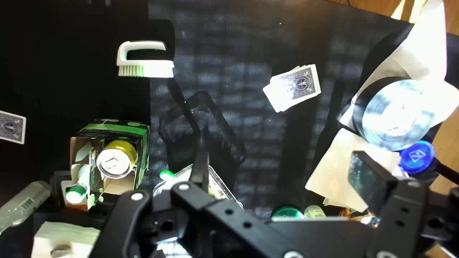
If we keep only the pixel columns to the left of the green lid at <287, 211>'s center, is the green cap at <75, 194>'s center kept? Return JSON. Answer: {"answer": "yes"}
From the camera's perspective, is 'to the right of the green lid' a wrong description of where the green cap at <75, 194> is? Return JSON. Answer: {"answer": "yes"}
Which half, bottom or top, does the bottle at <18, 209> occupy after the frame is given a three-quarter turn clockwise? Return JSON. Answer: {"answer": "bottom"}
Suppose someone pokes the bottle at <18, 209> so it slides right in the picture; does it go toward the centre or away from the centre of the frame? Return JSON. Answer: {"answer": "toward the centre"}
